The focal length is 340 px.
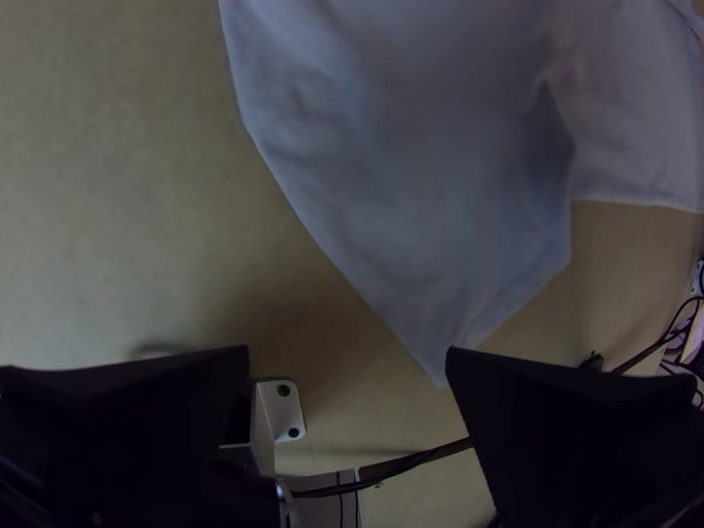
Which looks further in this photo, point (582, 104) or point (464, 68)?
point (582, 104)

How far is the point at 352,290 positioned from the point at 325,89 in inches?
4.44

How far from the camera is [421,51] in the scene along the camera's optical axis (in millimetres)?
159

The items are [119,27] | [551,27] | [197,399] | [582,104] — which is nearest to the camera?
[197,399]

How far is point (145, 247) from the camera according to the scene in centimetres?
16.2

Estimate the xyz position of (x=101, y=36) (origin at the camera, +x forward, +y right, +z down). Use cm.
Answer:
(11.5, -13.9, -12.8)

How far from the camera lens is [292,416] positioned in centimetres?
20.7

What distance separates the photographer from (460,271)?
0.206 metres

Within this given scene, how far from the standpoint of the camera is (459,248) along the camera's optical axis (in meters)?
0.200

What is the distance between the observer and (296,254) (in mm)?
182

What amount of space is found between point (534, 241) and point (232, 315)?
202mm

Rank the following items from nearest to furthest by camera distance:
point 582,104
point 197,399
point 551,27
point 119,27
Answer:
point 197,399
point 119,27
point 551,27
point 582,104

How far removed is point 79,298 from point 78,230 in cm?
4.4

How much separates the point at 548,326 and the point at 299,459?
0.224m

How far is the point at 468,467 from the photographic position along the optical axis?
0.280 meters

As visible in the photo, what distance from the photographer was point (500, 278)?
0.700ft

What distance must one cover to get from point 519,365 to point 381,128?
0.140 m

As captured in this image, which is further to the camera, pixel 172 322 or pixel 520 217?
pixel 520 217

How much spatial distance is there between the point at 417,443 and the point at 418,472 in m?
0.048

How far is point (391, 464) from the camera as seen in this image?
0.250 m

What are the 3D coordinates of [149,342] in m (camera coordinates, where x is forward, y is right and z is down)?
(0.177, -0.124, 0.048)

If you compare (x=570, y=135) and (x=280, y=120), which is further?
(x=570, y=135)

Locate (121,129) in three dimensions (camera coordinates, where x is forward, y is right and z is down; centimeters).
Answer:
(13.9, -12.2, -7.2)
